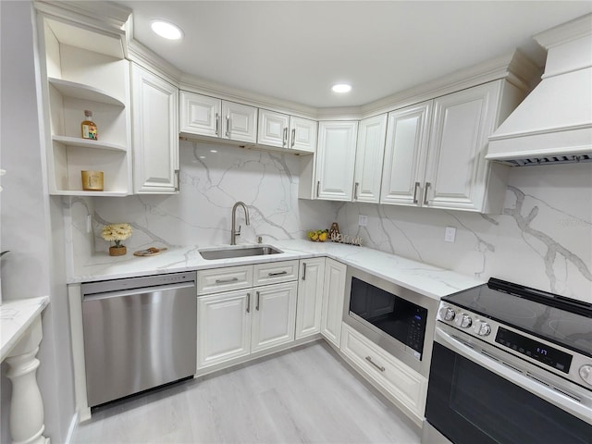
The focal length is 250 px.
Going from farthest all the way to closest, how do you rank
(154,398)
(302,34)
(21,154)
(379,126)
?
(379,126), (154,398), (302,34), (21,154)

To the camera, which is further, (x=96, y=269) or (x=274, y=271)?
(x=274, y=271)

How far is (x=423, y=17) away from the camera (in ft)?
3.89

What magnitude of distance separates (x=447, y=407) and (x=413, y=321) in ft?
1.48

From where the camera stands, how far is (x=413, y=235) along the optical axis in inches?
90.0

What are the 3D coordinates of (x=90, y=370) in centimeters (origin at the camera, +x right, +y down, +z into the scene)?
(-124, 90, 154)

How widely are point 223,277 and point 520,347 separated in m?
1.72

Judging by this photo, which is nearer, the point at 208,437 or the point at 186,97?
the point at 208,437

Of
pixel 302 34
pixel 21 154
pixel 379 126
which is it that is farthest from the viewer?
pixel 379 126

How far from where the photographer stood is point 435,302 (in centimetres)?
149

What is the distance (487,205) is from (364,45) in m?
1.22

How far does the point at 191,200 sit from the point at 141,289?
3.17ft

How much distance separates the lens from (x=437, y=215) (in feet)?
6.91

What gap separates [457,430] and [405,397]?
1.12 ft

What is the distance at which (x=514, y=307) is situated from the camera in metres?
1.35

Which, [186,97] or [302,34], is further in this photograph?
[186,97]

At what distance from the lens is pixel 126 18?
49.3 inches

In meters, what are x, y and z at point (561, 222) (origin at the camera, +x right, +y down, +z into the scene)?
(1.52, 0.00, 1.46)

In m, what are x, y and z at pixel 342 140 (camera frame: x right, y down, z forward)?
(0.46, -0.80, 2.50)

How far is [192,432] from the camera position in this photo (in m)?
1.54

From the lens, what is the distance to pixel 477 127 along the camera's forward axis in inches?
62.4

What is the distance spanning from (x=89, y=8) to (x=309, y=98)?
4.99ft

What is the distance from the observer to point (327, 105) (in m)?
2.44
